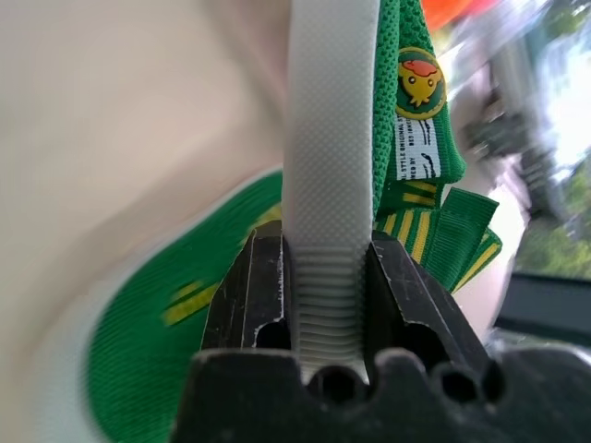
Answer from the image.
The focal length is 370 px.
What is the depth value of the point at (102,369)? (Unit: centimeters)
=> Roughly 11.9 centimeters.
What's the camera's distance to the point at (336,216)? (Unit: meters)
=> Roughly 0.079 meters.
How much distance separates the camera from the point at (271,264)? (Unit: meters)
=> Roughly 0.072 meters.
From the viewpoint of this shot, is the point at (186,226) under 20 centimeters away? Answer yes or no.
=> Yes.
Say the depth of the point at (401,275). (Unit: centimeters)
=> Roughly 7.1 centimeters.
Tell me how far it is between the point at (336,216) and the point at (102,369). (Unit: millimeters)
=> Roughly 97 millimeters.
